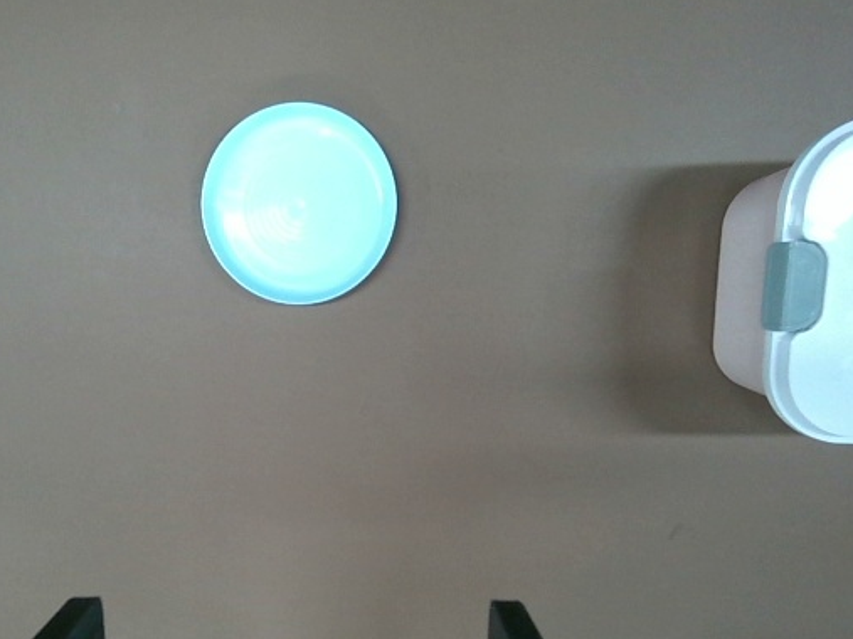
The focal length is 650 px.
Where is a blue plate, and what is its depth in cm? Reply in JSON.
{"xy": [300, 202], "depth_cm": 62.3}
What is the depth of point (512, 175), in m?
0.616
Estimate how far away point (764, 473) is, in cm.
64.9
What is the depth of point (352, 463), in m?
0.670
